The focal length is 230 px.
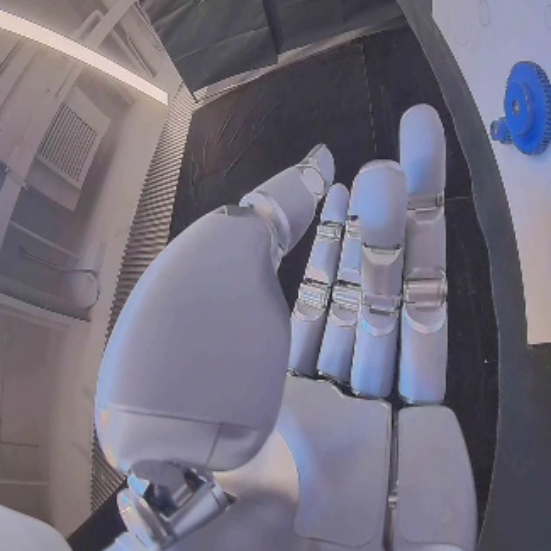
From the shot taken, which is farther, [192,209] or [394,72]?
[192,209]

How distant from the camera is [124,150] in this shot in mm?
1671

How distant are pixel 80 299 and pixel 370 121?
6.327ft

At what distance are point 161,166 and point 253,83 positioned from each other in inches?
27.78

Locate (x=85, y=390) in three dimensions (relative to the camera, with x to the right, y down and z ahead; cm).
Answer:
(-122.9, 64.7, 115.4)

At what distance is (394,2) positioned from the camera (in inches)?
26.79

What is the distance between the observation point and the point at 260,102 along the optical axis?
1.030m

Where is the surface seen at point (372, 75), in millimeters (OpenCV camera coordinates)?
(419, -667, 776)

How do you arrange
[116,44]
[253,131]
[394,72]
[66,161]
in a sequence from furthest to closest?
[116,44] > [66,161] > [253,131] > [394,72]

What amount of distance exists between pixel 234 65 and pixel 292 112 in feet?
1.658

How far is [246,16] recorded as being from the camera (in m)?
0.819

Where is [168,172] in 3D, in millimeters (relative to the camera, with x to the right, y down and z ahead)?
(-643, -487, 1233)

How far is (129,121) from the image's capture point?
1813 millimetres

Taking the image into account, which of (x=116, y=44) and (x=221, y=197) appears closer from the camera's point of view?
(x=221, y=197)

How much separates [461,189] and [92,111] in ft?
7.981

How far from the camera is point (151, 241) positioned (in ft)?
3.721

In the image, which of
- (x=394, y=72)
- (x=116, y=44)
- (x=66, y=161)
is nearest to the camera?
(x=394, y=72)

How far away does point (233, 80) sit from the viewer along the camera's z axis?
3.935 feet

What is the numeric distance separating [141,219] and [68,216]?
793 millimetres

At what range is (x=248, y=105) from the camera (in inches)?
41.91

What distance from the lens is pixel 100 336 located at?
3.862 ft

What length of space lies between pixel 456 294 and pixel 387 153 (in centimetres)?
43.1
